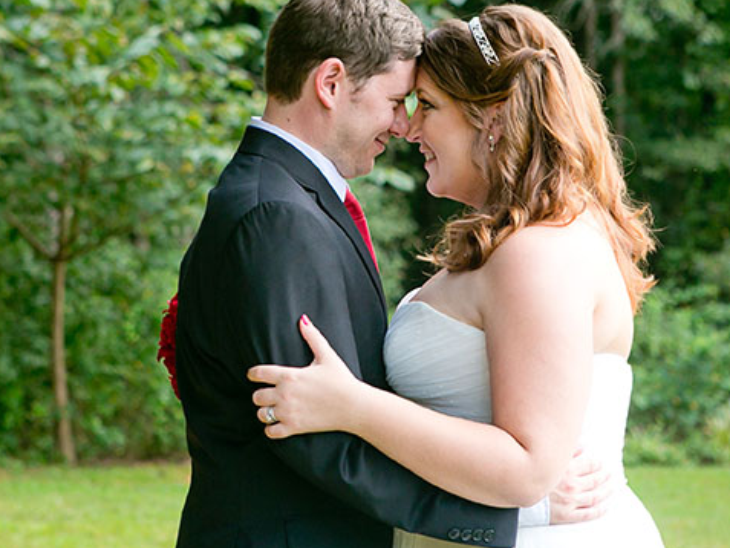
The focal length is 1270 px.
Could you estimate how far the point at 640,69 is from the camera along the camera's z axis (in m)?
17.5

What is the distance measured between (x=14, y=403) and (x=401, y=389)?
8.19 meters

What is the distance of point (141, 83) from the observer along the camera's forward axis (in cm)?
819

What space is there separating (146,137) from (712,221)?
919 cm

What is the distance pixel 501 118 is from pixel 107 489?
22.0 feet

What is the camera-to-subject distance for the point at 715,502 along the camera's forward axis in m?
8.78

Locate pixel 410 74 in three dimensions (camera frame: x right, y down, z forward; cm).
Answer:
(9, -41, 260)

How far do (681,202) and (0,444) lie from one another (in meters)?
9.97

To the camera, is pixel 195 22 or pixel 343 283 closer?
pixel 343 283

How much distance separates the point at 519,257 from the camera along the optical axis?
2.37 metres

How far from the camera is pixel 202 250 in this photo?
2.39 metres

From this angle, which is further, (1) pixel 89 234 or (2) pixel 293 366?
(1) pixel 89 234

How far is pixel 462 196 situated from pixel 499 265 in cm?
35

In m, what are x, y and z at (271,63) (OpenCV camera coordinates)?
(-0.19, -0.42, 2.53)

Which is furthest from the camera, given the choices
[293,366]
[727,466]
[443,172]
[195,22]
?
[727,466]

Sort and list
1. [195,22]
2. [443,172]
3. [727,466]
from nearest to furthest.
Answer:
[443,172] → [195,22] → [727,466]

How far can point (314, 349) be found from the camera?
2254 mm

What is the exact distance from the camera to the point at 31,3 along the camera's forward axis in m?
7.79

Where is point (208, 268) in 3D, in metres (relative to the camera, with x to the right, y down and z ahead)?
(-0.29, -0.01, 2.37)

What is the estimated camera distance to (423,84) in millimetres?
2604

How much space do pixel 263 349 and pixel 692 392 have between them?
376 inches

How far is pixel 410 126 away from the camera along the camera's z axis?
103 inches

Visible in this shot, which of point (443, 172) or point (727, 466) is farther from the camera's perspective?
point (727, 466)
